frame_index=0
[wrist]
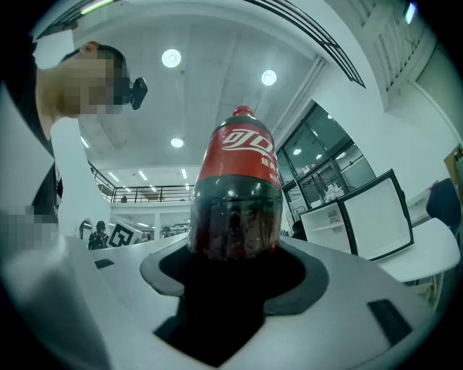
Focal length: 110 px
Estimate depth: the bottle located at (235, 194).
Approximately 0.07 m.
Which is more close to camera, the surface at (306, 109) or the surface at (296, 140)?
The surface at (306, 109).
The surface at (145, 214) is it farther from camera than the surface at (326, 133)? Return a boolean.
True
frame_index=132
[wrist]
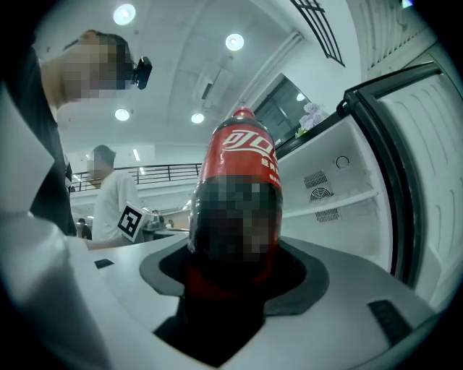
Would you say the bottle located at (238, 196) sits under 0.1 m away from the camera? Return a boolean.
True
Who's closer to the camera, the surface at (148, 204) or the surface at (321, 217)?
The surface at (321, 217).
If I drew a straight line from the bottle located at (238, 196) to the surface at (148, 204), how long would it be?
Approximately 5.83 m.
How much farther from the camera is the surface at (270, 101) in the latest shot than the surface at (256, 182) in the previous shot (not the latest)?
3.20 m.
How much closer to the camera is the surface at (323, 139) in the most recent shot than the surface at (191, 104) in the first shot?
3.34 m.
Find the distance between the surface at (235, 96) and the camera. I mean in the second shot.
Approximately 3.63 m.
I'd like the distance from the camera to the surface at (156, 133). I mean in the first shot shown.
Approximately 4.01 m.
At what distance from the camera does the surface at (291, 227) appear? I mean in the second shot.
Approximately 0.46 m.
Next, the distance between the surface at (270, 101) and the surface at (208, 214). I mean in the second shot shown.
Approximately 4.54 m.
